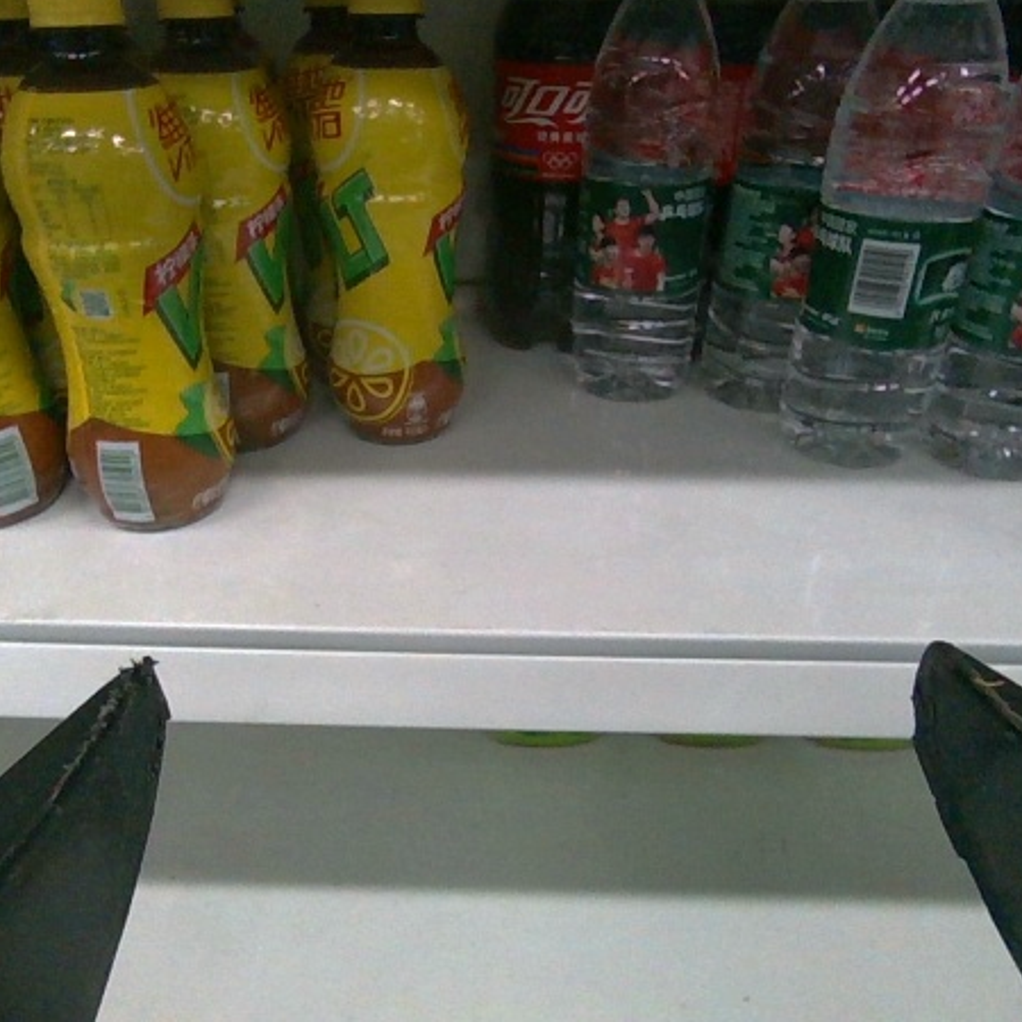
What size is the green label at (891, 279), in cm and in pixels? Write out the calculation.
Physical size ≈ 6.0 cm
Endpoints: (814, 265), (959, 292)
Apparent size = sqrt((959 - 814)^2 + (292 - 265)^2) = 147 px
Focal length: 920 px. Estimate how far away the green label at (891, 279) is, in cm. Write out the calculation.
Distance = focal length * physical size / apparent size = 920 * 6.0 / 147 = 37.6 cm
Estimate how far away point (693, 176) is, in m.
0.431
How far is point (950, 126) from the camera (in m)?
0.353
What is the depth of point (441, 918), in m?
0.503
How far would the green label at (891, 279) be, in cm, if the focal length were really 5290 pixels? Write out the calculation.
Distance = focal length * physical size / apparent size = 5290 * 6.0 / 147 = 215.9 cm
